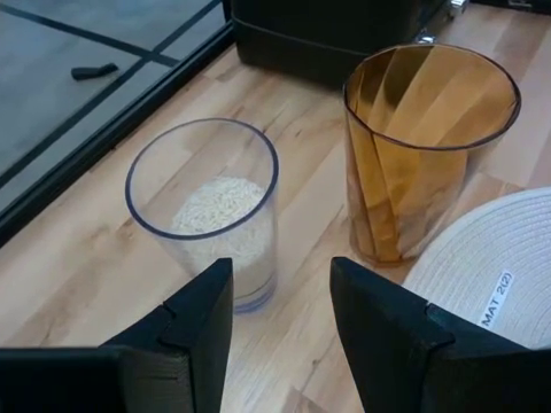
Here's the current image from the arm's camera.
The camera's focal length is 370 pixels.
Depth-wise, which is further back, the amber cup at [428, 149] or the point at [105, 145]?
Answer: The point at [105, 145] is the more distant one.
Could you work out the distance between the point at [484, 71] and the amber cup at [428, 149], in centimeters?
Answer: I'd say 7.6 centimeters.
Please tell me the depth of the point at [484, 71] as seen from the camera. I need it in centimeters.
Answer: It's about 22.3 centimeters away.
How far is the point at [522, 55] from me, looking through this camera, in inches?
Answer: About 18.4 inches from the camera.
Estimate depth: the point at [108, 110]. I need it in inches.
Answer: The point at [108, 110] sits about 74.0 inches away.
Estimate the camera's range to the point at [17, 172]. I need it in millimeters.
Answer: Around 1683 millimeters.
